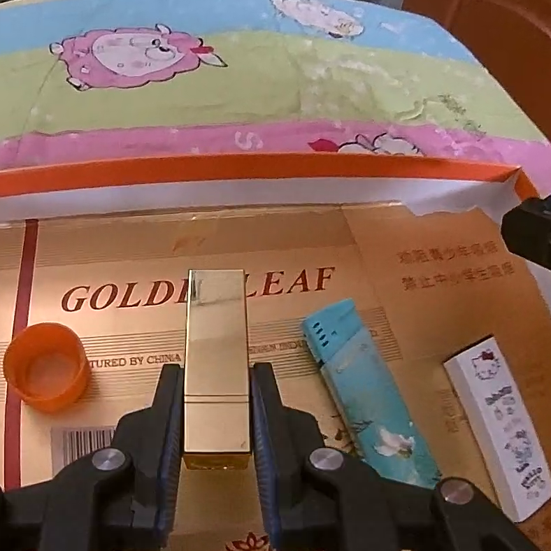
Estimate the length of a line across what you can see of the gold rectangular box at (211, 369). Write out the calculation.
Actual size ≈ 1.7 cm
Opposite edges: (184, 369), (247, 369)
Apparent size = 247 - 184 = 63 px
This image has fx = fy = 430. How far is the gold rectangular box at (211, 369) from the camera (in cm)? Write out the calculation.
Depth = focal length × actual size / apparent size = 430 × 1.7 / 63 = 11.6 cm
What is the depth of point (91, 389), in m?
0.144
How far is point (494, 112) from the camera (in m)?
0.305
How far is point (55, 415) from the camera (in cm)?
13.6
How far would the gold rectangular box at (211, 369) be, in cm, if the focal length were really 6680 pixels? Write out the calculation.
Depth = focal length × actual size / apparent size = 6680 × 1.7 / 63 = 180.3 cm
